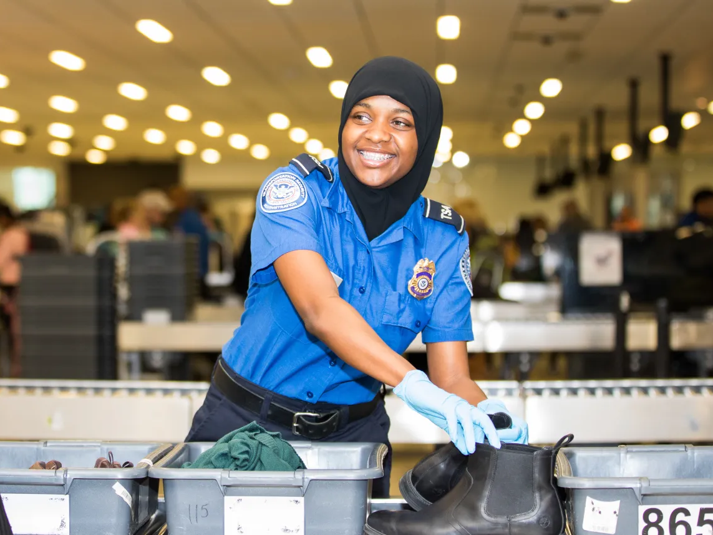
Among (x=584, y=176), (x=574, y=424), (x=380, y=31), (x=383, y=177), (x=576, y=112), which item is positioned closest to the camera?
(x=383, y=177)

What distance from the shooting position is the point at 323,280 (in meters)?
1.45

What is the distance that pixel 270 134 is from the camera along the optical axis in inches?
589

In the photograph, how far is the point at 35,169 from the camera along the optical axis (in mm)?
19617

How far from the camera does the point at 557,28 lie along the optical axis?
742 cm

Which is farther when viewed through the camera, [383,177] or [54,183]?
[54,183]

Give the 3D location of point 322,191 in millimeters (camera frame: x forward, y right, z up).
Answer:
(1600, -62, 139)

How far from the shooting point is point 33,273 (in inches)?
163

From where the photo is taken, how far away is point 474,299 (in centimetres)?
681

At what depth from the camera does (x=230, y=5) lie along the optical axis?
21.4 ft

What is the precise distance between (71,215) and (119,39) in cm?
658

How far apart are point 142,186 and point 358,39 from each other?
13164mm

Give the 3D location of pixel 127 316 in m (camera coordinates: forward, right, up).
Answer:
(4.70, -1.24, -0.27)

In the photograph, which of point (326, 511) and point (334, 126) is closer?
point (326, 511)

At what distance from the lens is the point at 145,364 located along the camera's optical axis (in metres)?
5.11

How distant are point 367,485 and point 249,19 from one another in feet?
20.4

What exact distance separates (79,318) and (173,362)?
820 millimetres

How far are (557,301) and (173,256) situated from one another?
3.67 meters

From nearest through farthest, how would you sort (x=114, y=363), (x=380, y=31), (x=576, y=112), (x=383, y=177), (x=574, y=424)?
1. (x=383, y=177)
2. (x=574, y=424)
3. (x=114, y=363)
4. (x=380, y=31)
5. (x=576, y=112)

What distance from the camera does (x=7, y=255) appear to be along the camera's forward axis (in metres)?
7.25

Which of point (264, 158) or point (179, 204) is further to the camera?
point (264, 158)

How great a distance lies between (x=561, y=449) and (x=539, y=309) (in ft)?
16.5

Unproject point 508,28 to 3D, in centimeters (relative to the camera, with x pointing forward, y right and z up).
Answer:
(737, 129, 202)
